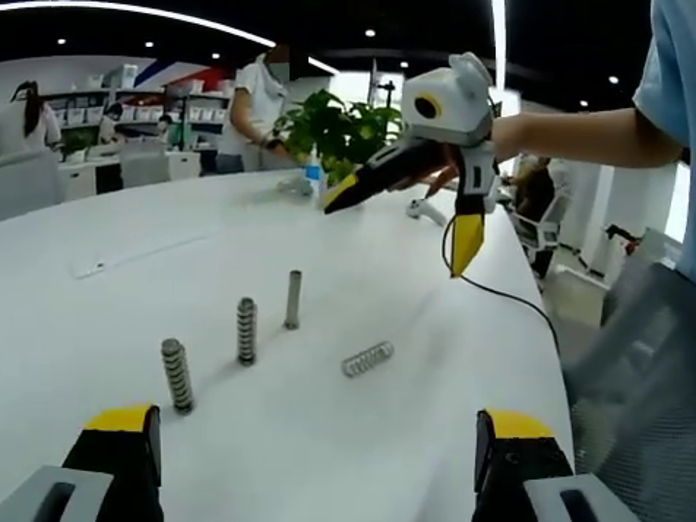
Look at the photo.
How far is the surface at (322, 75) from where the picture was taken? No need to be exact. 18 feet
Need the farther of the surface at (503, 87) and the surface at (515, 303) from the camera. the surface at (503, 87)
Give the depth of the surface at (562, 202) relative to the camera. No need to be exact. 8 feet
